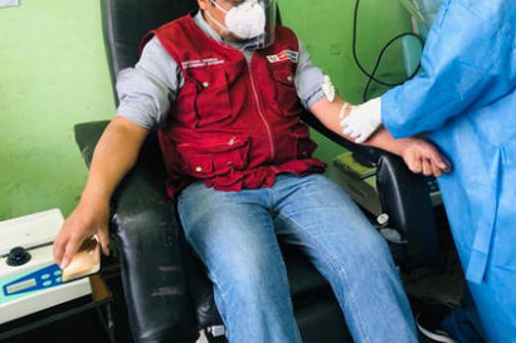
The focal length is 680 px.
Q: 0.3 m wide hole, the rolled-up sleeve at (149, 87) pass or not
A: Yes.
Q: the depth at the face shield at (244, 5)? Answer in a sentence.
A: The depth of the face shield at (244, 5) is 184.5 cm.
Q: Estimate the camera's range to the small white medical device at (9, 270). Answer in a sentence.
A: The range from the camera to the small white medical device at (9, 270) is 177.9 cm.
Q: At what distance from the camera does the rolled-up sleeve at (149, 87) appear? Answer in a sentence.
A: From the lens, the rolled-up sleeve at (149, 87) is about 177.2 cm away.
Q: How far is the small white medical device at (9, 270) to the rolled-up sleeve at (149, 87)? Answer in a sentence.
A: A straight line from the small white medical device at (9, 270) to the rolled-up sleeve at (149, 87) would be 60.2 cm long.
